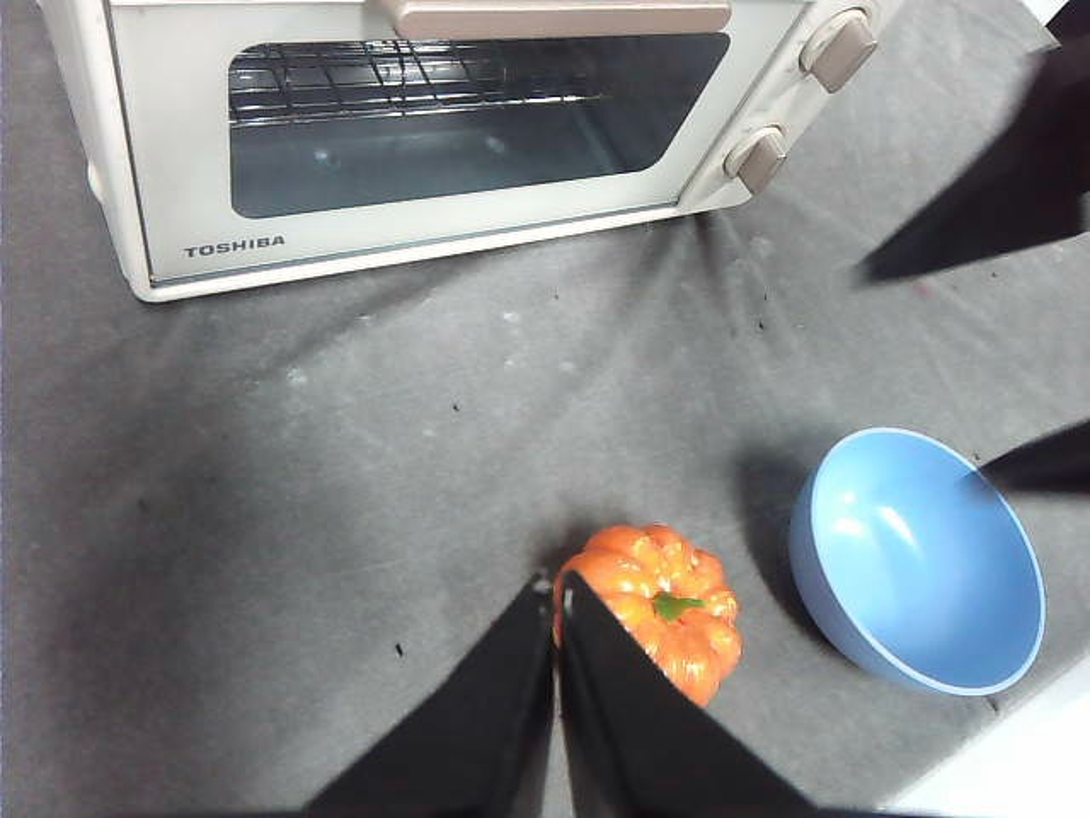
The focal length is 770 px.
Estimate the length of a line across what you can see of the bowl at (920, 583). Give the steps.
True size ≈ 13.7 cm
Edge pixels: (805, 482), (1036, 655)
Apparent size = √((1036 - 805)² + (655 - 482)²) = 289 px
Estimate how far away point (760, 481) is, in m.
0.447
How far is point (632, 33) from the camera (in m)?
0.287
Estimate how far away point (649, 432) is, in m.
0.434
